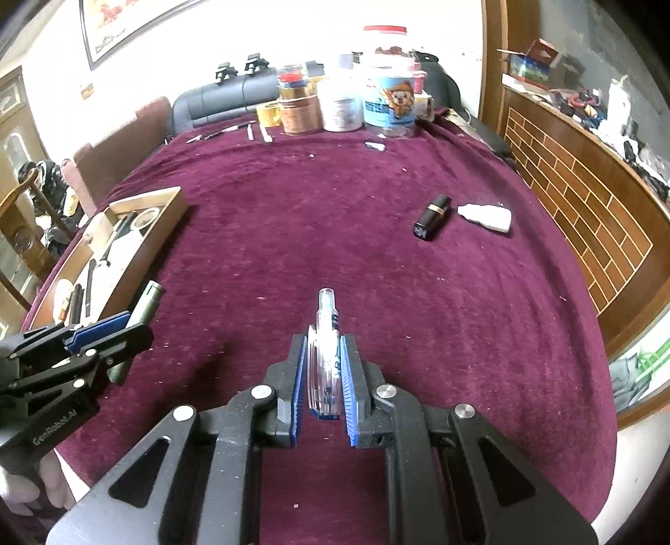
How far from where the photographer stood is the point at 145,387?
0.579 ft

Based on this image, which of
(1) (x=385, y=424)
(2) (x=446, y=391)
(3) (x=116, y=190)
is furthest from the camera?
(3) (x=116, y=190)

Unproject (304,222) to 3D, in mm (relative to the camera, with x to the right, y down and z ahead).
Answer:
(-19, -60, 287)

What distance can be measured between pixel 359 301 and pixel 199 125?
5.467 ft

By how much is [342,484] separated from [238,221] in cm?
29.4

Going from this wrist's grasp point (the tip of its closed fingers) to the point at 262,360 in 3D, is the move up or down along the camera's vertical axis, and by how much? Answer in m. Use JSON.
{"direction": "down", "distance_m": 0.029}

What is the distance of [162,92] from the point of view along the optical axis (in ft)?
4.230

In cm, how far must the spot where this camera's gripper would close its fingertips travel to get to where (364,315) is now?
8.3

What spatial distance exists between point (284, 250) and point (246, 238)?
54mm

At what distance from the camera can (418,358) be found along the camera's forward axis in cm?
17.6

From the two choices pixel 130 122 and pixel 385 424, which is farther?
pixel 130 122

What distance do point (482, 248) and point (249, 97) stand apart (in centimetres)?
151.3

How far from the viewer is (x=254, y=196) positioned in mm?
337

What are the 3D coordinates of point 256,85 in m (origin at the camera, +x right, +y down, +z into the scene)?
(-0.369, -1.091, 1.158)

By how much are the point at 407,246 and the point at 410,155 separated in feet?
0.698

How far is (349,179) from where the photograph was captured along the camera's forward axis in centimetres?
33.7

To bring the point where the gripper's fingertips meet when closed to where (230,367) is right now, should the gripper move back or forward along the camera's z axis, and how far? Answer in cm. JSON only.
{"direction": "forward", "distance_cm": 5.8}

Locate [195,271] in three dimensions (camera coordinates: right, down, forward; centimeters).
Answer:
(-13.7, -0.6, 26.0)

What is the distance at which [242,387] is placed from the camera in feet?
0.578

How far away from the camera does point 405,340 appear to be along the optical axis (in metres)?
0.187

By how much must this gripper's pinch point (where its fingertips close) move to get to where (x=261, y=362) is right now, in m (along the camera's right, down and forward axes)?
(-0.047, 0.030, 0.060)

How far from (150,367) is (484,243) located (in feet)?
1.168

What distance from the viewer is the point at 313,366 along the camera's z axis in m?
0.112

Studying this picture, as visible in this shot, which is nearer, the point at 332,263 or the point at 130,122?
the point at 332,263

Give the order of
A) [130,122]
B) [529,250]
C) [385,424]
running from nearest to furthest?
[385,424]
[529,250]
[130,122]

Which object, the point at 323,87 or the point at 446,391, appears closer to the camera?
the point at 446,391

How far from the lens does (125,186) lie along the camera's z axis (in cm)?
46.3
